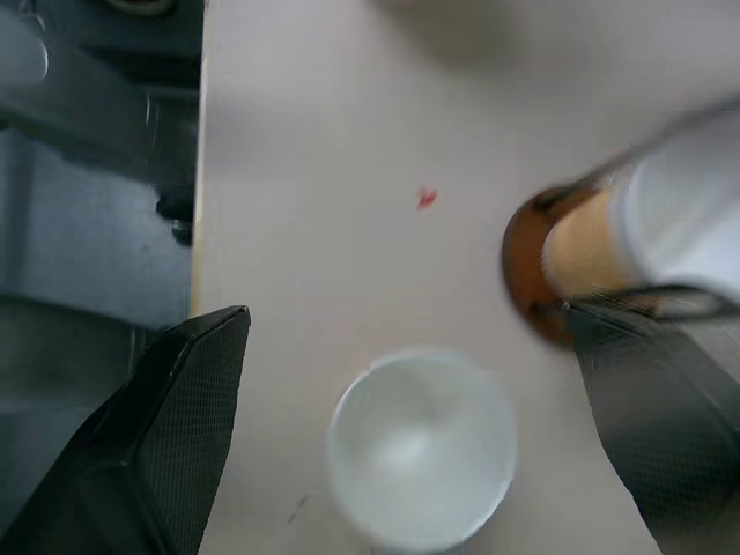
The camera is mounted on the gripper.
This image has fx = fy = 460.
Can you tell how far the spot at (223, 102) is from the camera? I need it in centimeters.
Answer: 27.1 centimeters.
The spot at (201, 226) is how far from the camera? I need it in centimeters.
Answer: 26.0 centimeters.
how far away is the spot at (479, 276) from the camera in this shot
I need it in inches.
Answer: 11.0 inches.
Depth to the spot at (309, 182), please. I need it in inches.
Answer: 10.7 inches.
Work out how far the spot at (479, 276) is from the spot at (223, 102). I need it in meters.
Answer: 0.186 meters.
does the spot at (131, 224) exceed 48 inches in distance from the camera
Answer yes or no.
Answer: No.
